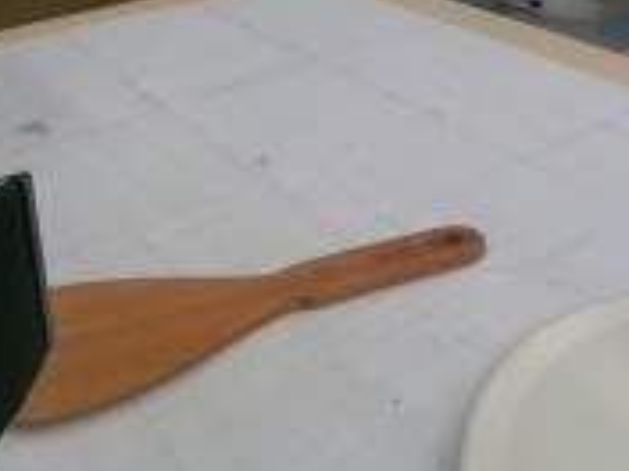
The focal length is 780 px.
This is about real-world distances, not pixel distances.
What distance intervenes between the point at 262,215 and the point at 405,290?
3.67 inches

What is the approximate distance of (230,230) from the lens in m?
0.381

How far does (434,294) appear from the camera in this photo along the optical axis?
332 mm

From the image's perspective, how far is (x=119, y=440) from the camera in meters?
0.275

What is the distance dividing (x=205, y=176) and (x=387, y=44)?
9.18 inches

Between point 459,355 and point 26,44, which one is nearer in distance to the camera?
point 459,355

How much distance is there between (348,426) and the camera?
27.4 centimetres

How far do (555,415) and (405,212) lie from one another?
0.153 metres

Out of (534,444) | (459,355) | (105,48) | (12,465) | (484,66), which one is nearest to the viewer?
(534,444)

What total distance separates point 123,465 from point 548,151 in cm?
28.5

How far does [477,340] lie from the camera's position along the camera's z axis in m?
0.306

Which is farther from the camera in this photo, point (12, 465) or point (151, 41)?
point (151, 41)

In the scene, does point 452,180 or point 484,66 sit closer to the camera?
point 452,180

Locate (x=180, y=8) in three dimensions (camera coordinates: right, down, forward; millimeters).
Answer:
(-121, -206, 693)

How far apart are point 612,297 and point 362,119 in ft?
0.719

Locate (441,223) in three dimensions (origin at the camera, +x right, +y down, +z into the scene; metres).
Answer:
(0.062, -0.007, 0.377)

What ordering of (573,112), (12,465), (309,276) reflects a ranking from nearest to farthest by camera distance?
(12,465), (309,276), (573,112)

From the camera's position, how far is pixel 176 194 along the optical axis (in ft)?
1.362

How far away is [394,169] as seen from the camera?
425 mm

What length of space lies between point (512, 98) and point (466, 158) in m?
0.091

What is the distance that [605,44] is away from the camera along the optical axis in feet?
7.744

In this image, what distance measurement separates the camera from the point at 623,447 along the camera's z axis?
0.798 ft

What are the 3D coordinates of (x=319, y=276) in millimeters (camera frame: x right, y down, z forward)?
(2, 17, 333)
